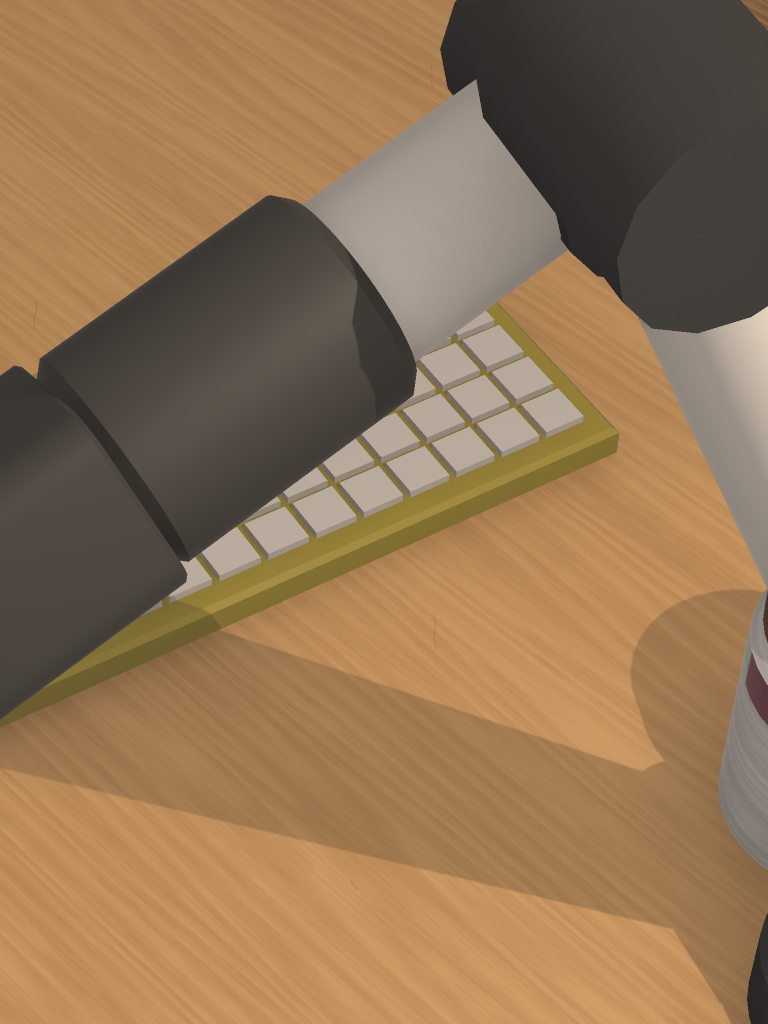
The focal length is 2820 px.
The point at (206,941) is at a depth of 86.5 cm.
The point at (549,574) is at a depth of 97.2 cm.
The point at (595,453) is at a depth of 100.3 cm.
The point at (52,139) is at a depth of 111.7 cm.
